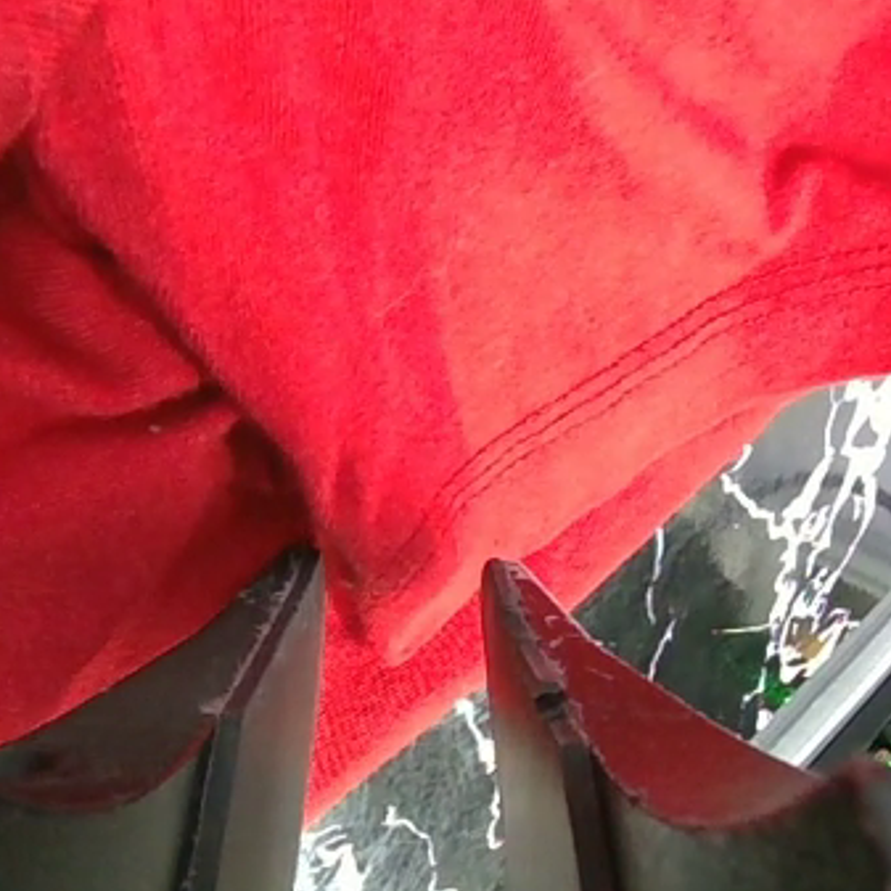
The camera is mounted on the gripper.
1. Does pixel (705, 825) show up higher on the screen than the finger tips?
No.
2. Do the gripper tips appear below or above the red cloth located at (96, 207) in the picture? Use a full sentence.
The gripper tips appear below the red cloth located at (96, 207) in the picture.
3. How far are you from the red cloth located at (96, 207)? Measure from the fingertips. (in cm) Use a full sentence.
The separation between the fingertips and the red cloth located at (96, 207) measures 7.6 cm.
